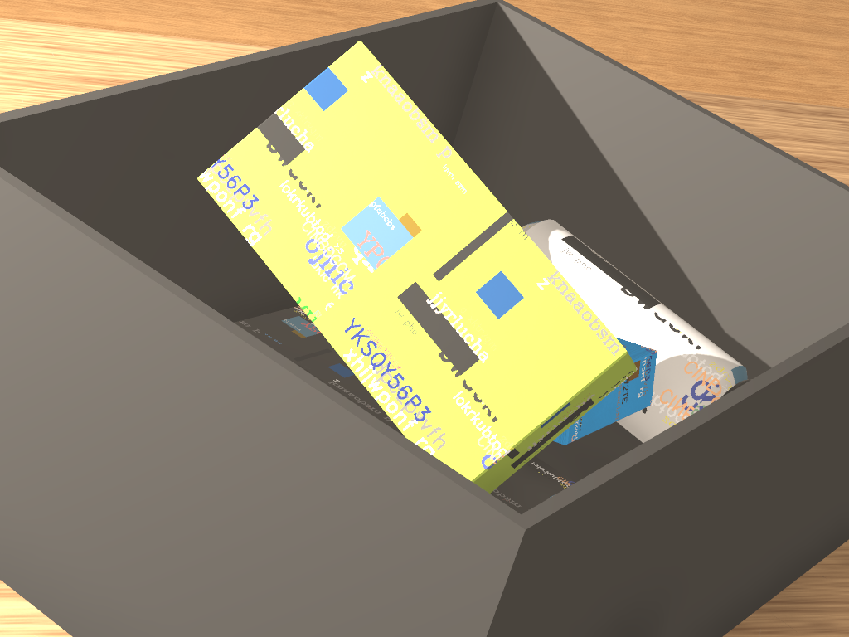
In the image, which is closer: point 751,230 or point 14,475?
point 14,475

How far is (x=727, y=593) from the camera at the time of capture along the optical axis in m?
0.957

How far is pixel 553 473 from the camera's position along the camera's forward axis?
0.955 m

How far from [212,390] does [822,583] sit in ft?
1.317

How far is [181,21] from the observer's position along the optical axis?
3.207 m

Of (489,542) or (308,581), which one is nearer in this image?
(489,542)

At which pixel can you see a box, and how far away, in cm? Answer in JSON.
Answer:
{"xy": [416, 273], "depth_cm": 88.3}

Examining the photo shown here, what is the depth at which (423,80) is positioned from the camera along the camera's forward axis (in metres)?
1.116

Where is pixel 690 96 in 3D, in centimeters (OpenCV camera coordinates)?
(19.8, -16.5, 157.6)

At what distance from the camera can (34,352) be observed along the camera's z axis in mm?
833

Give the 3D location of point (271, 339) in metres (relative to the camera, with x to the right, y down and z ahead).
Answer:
(-0.071, 0.010, 0.978)

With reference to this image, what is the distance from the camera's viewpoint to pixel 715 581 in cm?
93.0

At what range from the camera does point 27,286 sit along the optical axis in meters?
0.825

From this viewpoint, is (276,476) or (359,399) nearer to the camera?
(276,476)

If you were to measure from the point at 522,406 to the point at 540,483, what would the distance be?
0.088 meters

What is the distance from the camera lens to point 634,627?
86.8 cm

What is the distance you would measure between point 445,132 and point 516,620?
1.533 feet

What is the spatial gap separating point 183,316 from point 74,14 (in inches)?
95.29
